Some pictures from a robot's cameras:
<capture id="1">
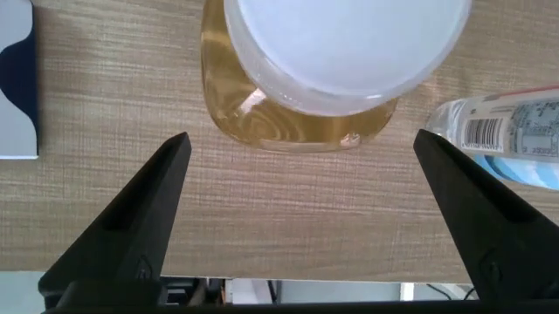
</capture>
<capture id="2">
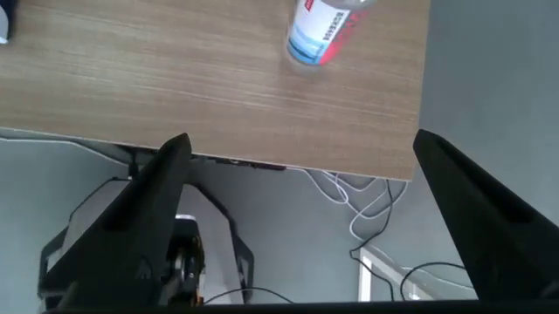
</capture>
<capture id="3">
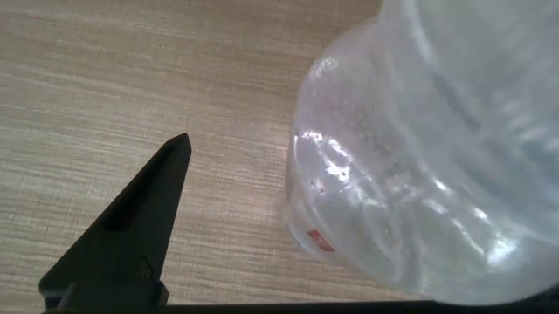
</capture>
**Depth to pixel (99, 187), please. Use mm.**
Approx. 201 millimeters

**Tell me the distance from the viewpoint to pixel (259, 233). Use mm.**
Approx. 202 millimeters

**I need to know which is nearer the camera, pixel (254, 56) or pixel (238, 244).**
Pixel (238, 244)

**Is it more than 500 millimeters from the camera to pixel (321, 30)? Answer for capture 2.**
No

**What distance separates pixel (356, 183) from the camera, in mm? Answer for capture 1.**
Approx. 237 millimeters

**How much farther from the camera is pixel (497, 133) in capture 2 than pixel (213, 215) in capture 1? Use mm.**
983 millimeters

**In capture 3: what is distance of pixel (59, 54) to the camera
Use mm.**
Approx. 228 millimeters

